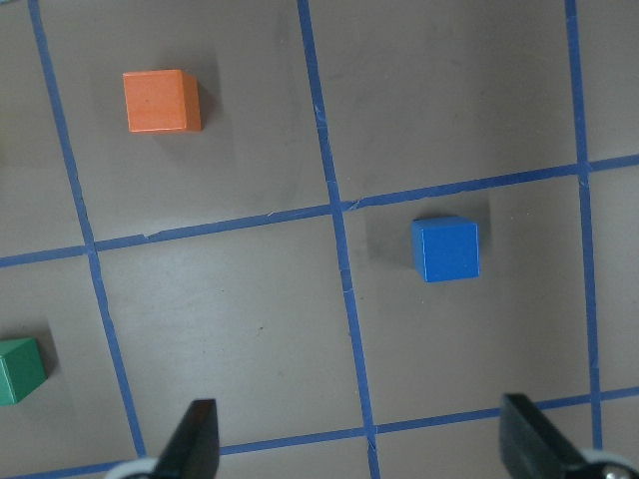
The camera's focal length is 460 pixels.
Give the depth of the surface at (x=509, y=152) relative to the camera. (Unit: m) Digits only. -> 0.438
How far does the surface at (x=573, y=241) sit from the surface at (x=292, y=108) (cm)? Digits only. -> 30.1
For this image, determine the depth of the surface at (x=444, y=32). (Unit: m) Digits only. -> 0.420
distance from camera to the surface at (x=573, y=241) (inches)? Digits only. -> 17.8
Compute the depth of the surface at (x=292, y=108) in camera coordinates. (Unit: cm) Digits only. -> 43.4
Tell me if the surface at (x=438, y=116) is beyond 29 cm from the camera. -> yep
